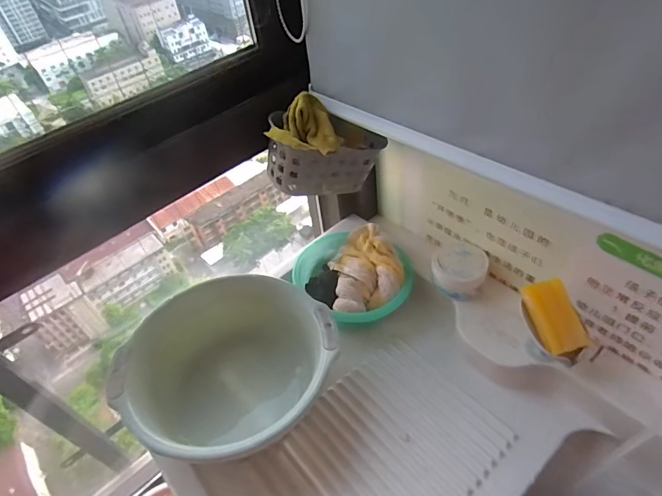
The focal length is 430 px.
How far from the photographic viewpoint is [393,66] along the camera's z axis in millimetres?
567

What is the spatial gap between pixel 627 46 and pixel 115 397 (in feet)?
2.40

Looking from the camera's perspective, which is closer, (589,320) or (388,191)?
(589,320)

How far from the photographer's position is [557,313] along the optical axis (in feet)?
2.11

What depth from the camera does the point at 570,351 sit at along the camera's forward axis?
0.62m

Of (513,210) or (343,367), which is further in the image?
(343,367)

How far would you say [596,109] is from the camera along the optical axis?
0.43m

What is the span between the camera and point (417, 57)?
548 mm

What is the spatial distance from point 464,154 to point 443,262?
0.882 ft

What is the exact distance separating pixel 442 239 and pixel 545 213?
0.759ft

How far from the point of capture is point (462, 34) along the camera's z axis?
51.5 cm

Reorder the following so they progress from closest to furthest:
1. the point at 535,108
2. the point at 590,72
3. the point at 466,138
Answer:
the point at 590,72 < the point at 535,108 < the point at 466,138

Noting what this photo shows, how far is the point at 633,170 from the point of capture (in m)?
0.42

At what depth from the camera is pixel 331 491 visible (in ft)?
2.00

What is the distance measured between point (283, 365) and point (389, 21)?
581 mm

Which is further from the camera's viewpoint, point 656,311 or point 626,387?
point 626,387

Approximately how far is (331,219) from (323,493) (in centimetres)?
57.7

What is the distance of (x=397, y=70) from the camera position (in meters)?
0.57

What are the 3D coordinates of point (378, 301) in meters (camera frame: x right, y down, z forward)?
(0.087, 0.099, 0.794)

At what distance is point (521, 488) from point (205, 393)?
0.51 m

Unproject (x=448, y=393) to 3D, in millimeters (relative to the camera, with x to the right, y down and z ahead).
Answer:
(193, 239, 707)

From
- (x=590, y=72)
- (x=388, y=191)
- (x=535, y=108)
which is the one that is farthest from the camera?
(x=388, y=191)

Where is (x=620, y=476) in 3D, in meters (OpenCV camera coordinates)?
(0.446, 0.352, 0.663)
